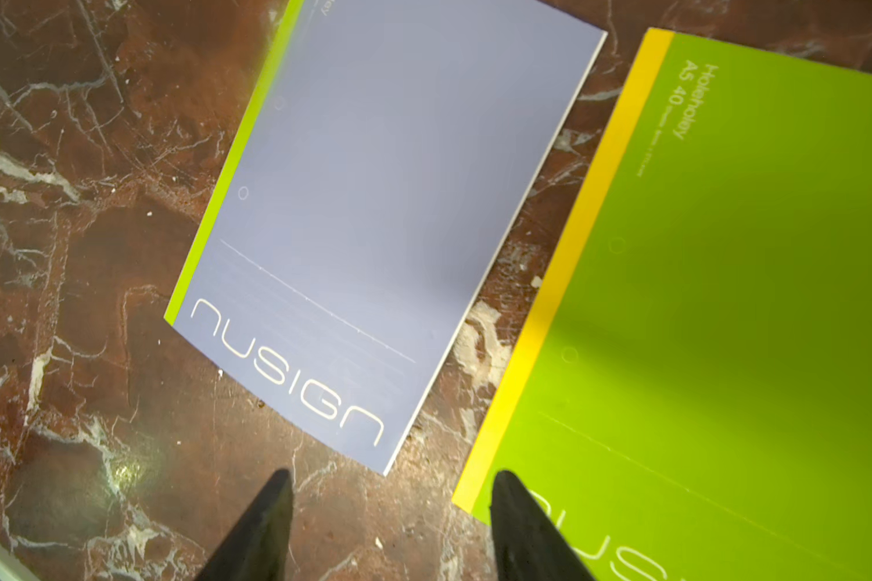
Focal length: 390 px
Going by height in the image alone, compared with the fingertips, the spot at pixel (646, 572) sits lower.
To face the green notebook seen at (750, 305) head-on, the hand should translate 140 mm right and 5 mm up.
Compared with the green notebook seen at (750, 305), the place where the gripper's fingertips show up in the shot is lower.
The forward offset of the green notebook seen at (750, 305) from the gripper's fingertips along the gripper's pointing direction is 69 mm.
